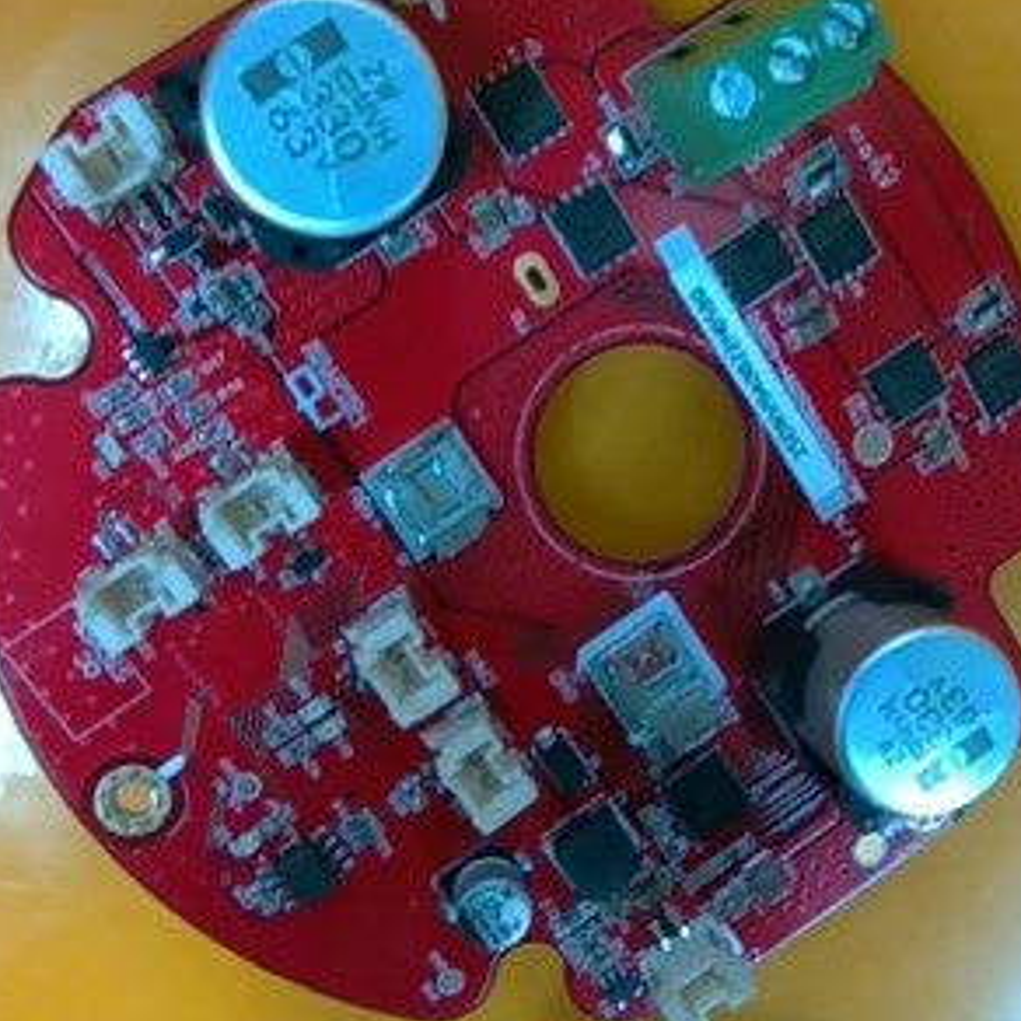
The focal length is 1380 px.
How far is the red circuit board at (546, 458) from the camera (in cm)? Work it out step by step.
Actual size ~ 9.0 cm
Edge pixels: (71, 802), (960, 159)
Size in pixels = sqrt((960 - 71)**2 + (802 - 159)**2) = 1097 px
Depth = focal length * actual size / size in pixels = 1380 * 9.0 / 1097 = 11.3 cm
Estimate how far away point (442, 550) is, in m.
0.112
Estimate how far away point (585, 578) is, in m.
0.116
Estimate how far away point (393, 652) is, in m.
0.108
